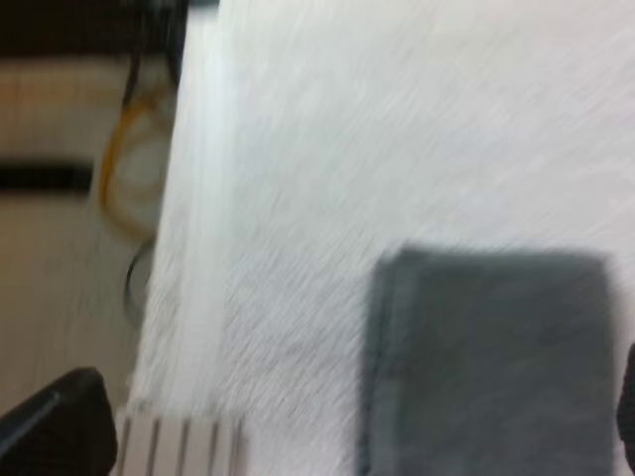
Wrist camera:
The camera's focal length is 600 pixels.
Q1. Please tell me the depth of the surface at (123, 254) as seen from the camera.
A1. 1146 millimetres

Q2. What is the distance between the camera and the surface at (478, 51)?
A2. 413 millimetres

Q3. Tell me the distance from the camera to the surface at (351, 306).
A3. 384 millimetres

Q4. Relative to the camera, is the surface at (55, 81) nearer than the surface at (241, 18)?
A4. No

Q5. the depth at the surface at (544, 37)?
A5. 407 millimetres

Q6. How far away does the surface at (176, 344) sit from the point where this was shot?
A6. 398 millimetres

Q7. Please give distance of the surface at (123, 254) from the surface at (544, 37).
A7. 924 millimetres

